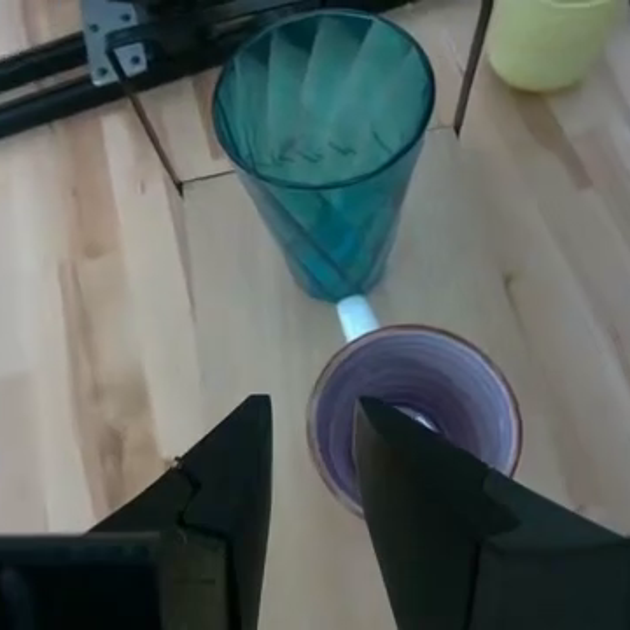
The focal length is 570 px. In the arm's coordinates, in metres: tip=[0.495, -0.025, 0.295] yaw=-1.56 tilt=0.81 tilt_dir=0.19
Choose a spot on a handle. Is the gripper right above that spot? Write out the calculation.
Handle: pixel (356, 314)
Where the gripper would land: (361, 536)
Gap right in the image: about 0.009 m
Gap up in the image: about 0.090 m
Image right, in the arm's axes = (cos(yaw), sin(yaw)) = (cos(-1.56), sin(-1.56)) = (0.011, -1.000)
Image up, in the arm's axes = (-sin(yaw), cos(yaw)) = (1.000, 0.011)
Move = gap right * image right + gap up * image up = 0.009 * (0.011, -1.000) + 0.090 * (1.000, 0.011) = (0.090, -0.008) m
Goal = tip + move = (0.495, -0.025) + (0.090, -0.008) = (0.585, -0.033) m
Length of the move = sqrt(0.090^2 + (-0.008)^2) = 0.090 m
Lined up (within 0.02 m)? 0.090 >= 0.02, so no
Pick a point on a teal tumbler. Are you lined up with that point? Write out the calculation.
Teal tumbler: pixel (324, 90)
Where the gripper would land: (361, 536)
Gap right in the image: about 0.003 m
Gap up in the image: about 0.189 m
Image right, in the arm's axes = (cos(yaw), sin(yaw)) = (cos(-1.56), sin(-1.56)) = (0.011, -1.000)
Image up, in the arm's axes = (-sin(yaw), cos(yaw)) = (1.000, 0.011)
Move = gap right * image right + gap up * image up = 0.003 * (0.011, -1.000) + 0.189 * (1.000, 0.011) = (0.189, -0.001) m
Goal = tip + move = (0.495, -0.025) + (0.189, -0.001) = (0.684, -0.026) m
Length of the move = sqrt(0.189^2 + (-0.001)^2) = 0.189 m
Lined up (within 0.02 m)? 0.189 >= 0.02, so no
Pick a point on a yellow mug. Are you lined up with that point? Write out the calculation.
Yellow mug: pixel (546, 35)
Where the gripper would land: (361, 536)
Gap right in the image: about 0.154 m
Gap up in the image: about 0.316 m
Image right, in the arm's axes = (cos(yaw), sin(yaw)) = (cos(-1.56), sin(-1.56)) = (0.011, -1.000)
Image up, in the arm's axes = (-sin(yaw), cos(yaw)) = (1.000, 0.011)
Move = gap right * image right + gap up * image up = 0.154 * (0.011, -1.000) + 0.316 * (1.000, 0.011) = (0.318, -0.151) m
Goal = tip + move = (0.495, -0.025) + (0.318, -0.151) = (0.813, -0.176) m
Length of the move = sqrt(0.318^2 + (-0.151)^2) = 0.352 m
Lined up (within 0.02 m)? 0.352 >= 0.02, so no
